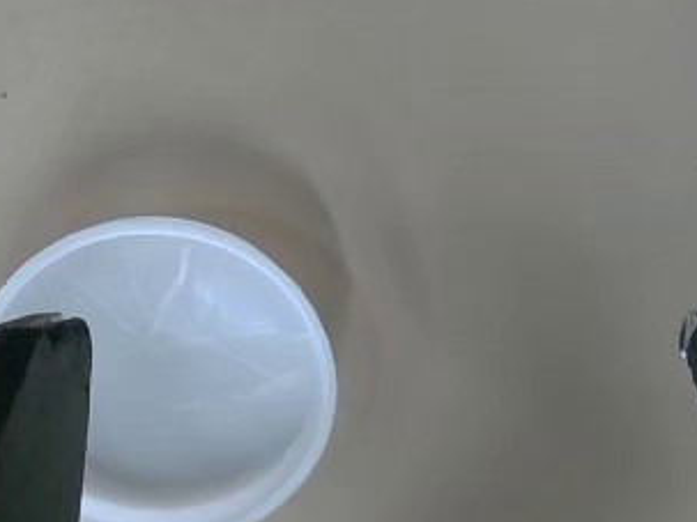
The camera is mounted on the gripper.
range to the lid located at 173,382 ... 6 in
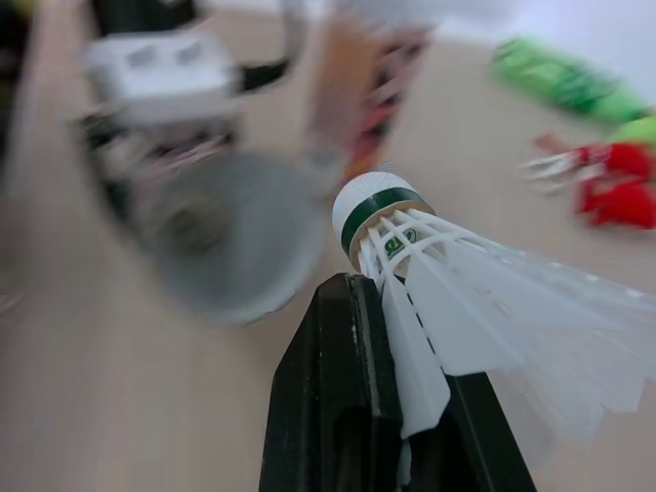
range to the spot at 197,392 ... 8 in
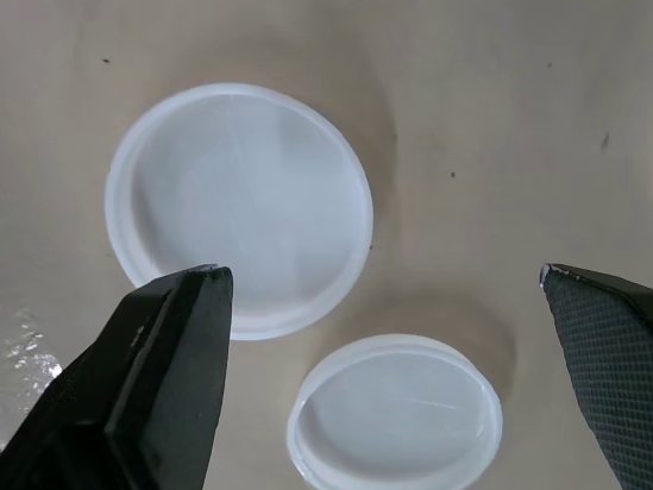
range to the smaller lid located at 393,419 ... 5 in
